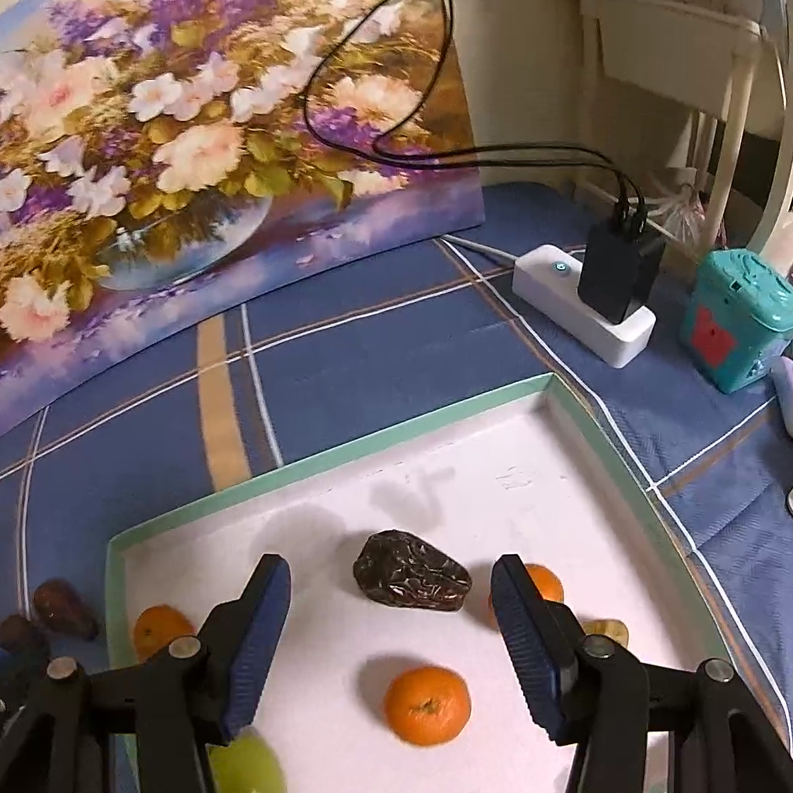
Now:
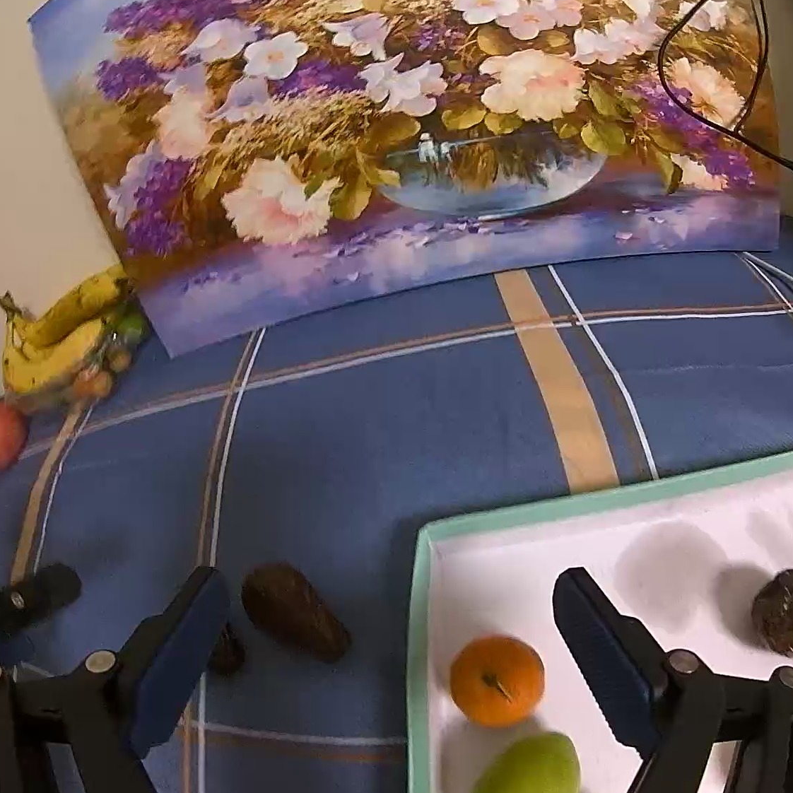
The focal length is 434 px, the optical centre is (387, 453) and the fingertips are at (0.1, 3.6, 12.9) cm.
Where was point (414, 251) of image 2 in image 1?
[133, 323]
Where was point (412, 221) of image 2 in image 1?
[126, 300]
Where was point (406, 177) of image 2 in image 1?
[114, 267]
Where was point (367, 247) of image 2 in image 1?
[99, 328]
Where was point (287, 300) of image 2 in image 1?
[57, 380]
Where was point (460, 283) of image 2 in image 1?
[174, 337]
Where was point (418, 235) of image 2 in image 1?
[133, 310]
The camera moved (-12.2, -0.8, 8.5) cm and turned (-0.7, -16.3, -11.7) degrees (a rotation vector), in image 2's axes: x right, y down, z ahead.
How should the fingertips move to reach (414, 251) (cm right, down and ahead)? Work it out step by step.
Match in image 1: (133, 323)
Lens distortion: too large to triangulate
Depth by eye ~ 30.0 cm
Right of the camera ~ 2.0 cm
Down from the camera ~ -15.1 cm
Offset = (right, down, depth) - fingertips = (2.0, -15.1, 30.0) - (0.1, 3.6, 12.9) = (1.9, -18.7, 17.1) cm
Would closing now pinch that exact spot? no
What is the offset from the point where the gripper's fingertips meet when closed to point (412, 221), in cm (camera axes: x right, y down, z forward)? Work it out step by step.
Match in image 1: (126, 300)
Lens distortion: too large to triangulate
Depth by eye ~ 28.4 cm
Right of the camera ~ 1.8 cm
Down from the camera ~ -16.9 cm
Offset = (right, down, depth) - fingertips = (1.8, -16.9, 28.4) - (0.1, 3.6, 12.9) = (1.7, -20.5, 15.5) cm
Would closing now pinch that exact spot? no
